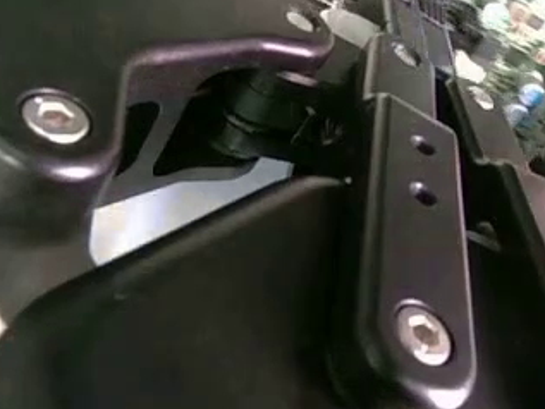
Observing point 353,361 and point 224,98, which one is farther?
point 224,98

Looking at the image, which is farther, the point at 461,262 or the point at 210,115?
the point at 210,115

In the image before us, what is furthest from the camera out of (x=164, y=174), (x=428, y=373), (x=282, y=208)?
(x=164, y=174)

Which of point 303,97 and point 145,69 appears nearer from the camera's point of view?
point 145,69

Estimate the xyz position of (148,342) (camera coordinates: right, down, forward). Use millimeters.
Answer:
(-11, 13, 66)

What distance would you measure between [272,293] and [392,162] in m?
0.028

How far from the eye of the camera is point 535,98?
0.214 metres

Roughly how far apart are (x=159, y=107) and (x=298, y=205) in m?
0.027

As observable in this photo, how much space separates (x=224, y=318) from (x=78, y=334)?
1.5 centimetres

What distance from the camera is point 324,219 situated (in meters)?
0.090

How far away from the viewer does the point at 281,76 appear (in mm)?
115

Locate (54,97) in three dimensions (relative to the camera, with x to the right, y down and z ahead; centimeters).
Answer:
(-2.5, -1.2, 8.1)

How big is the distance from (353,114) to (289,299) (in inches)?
1.77

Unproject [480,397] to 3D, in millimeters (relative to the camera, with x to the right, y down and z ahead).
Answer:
(24, 22, 77)

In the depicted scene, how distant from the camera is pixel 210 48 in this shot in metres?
0.103

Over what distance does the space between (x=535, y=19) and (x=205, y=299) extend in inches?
6.83

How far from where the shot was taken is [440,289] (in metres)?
0.077

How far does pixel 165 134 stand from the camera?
0.354ft

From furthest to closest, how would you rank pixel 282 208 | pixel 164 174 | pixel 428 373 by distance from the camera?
pixel 164 174, pixel 282 208, pixel 428 373

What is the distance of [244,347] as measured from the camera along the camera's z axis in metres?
0.070

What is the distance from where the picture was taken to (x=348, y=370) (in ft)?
0.225

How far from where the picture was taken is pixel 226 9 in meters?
0.112

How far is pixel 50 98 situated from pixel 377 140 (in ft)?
0.145
